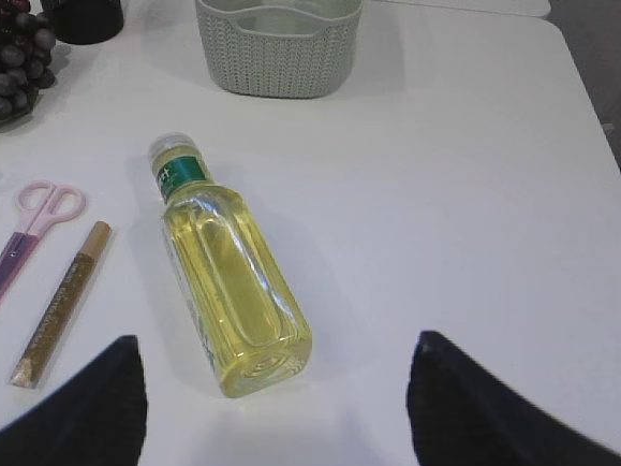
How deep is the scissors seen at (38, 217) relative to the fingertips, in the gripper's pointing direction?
28.1 cm.
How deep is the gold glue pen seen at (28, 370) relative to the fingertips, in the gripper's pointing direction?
16.9 cm.
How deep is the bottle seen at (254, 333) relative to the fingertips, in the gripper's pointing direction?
15.6 cm.
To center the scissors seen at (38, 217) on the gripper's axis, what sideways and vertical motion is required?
Left 17.7 cm, down 8.1 cm.
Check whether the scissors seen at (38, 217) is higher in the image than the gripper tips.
Yes.
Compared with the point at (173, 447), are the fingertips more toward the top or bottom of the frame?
Top.
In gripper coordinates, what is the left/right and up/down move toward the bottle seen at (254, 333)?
Left 0.9 cm, down 10.4 cm.
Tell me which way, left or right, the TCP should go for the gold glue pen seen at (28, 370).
Left.
